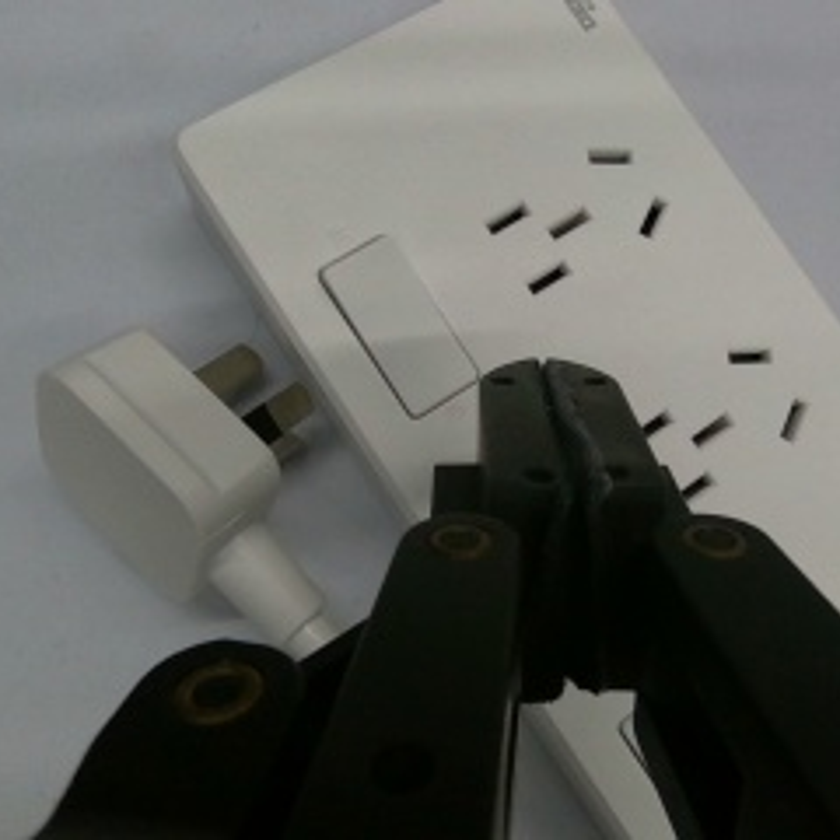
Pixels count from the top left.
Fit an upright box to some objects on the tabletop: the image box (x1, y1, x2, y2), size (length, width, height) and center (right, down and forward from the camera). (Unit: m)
1. white power plug: [38, 329, 336, 654], [0.054, 0.038, 0.038], [-0.031, 0.011, 0.127] m

